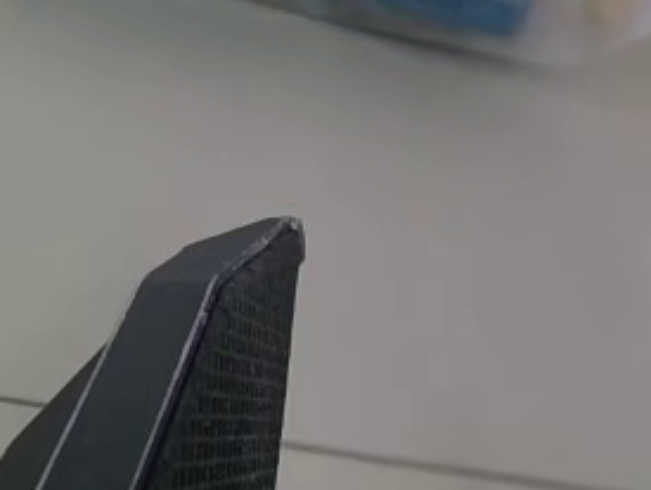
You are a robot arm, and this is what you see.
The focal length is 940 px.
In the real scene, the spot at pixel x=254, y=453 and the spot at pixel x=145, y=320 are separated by 16 millimeters, point to point.
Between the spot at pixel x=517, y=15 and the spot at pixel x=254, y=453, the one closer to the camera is the spot at pixel x=254, y=453.
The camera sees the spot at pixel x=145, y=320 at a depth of 74 millimeters.
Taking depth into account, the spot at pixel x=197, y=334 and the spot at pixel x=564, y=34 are 379 millimeters apart.
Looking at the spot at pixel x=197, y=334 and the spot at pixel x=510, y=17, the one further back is the spot at pixel x=510, y=17.
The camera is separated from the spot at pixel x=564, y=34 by 417 millimeters.
